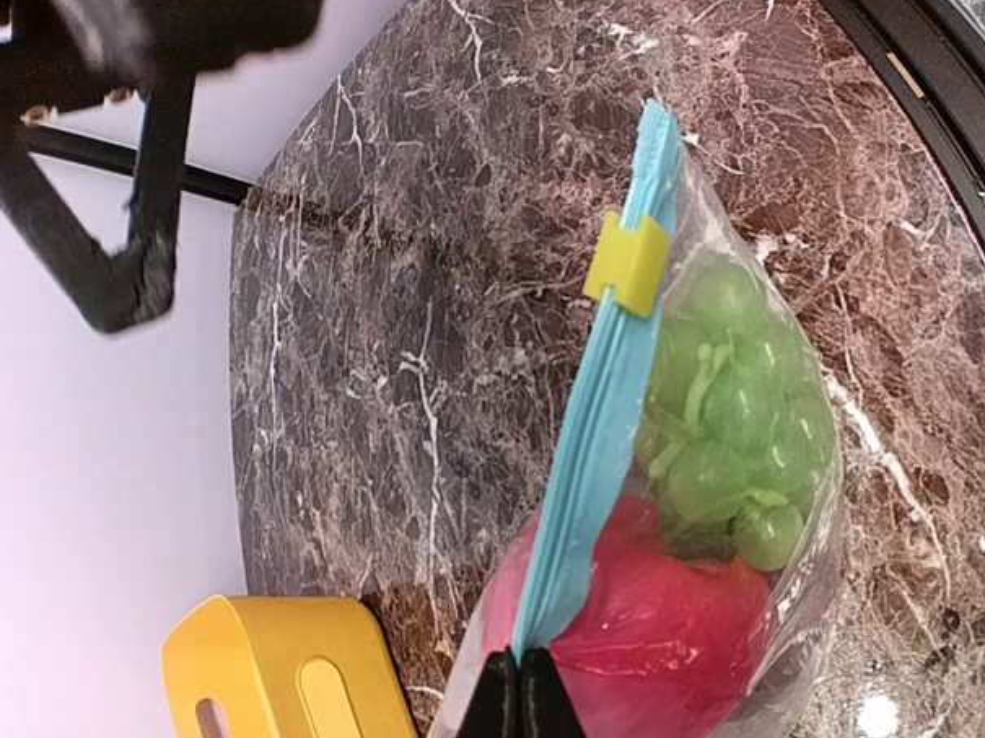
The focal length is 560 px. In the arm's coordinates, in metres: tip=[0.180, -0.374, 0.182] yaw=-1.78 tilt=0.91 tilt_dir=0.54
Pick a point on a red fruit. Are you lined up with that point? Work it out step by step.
Red fruit: pixel (663, 649)
Going straight down, the gripper lands at: (774, 551)
Offset right in the picture ≈ 0.017 m (measured in the arm's xy plane; from this camera angle, the point appears left of the landing spot)
Offset up in the picture ≈ 0.001 m
Picture right, in the arm's axes = (cos(yaw), sin(yaw)) = (cos(-1.78), sin(-1.78)) = (-0.208, -0.978)
Picture up, in the arm's axes = (-sin(yaw), cos(yaw)) = (0.978, -0.208)
Move = offset right × picture right + offset up × picture up = 0.017 × (-0.208, -0.978) + 0.001 × (0.978, -0.208) = (-0.003, -0.017) m
New position = tip + move = (0.180, -0.374) + (-0.003, -0.017) = (0.177, -0.391) m
Distance to move = √((-0.003)² + (-0.017)²) = 0.017 m
Lined up (within 0.02 m)? 0.017 < 0.02, so yes
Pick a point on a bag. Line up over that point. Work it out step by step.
Bag: pixel (671, 575)
Going straight down, the gripper lands at: (774, 551)
Offset right in the picture ≈ 0.015 m (measured in the arm's xy plane; from this camera angle, the point appears left of the landing spot)
Offset up in the picture ≈ 0.014 m (measured in the arm's xy plane; from this camera angle, the point appears below the landing spot)
Picture right, in the arm's axes = (cos(yaw), sin(yaw)) = (cos(-1.78), sin(-1.78)) = (-0.208, -0.978)
Picture up, in the arm's axes = (-sin(yaw), cos(yaw)) = (0.978, -0.208)
Move = offset right × picture right + offset up × picture up = 0.015 × (-0.208, -0.978) + 0.014 × (0.978, -0.208) = (0.011, -0.018) m
New position = tip + move = (0.180, -0.374) + (0.011, -0.018) = (0.191, -0.392) m
Distance to move = √(0.011² + (-0.018)²) = 0.021 m
Already lined up (within 0.02 m)? 0.021 ≥ 0.02, so no
